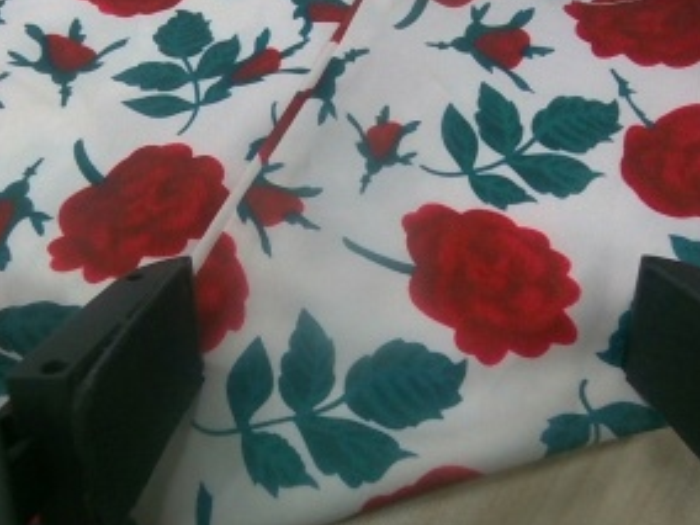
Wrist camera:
Report the depth value at point (122, 136). Report lengths in cm. No need to be exact.
Around 13 cm.
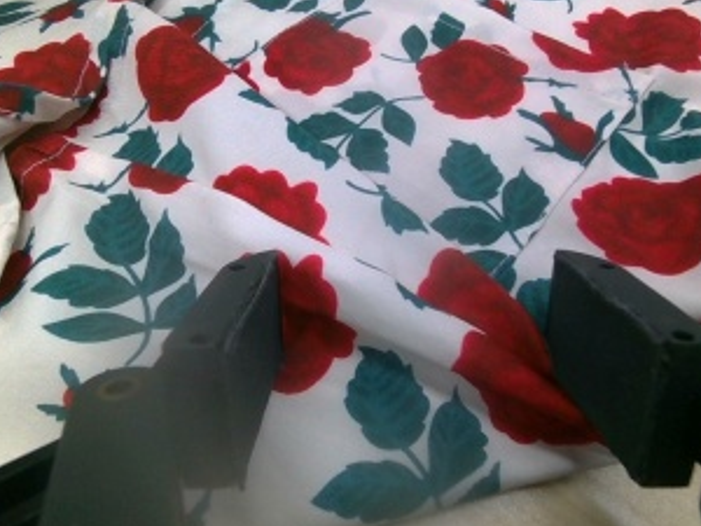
Report the depth value at point (657, 160). Report lengths in cm. No need to be exact.
Around 12 cm.
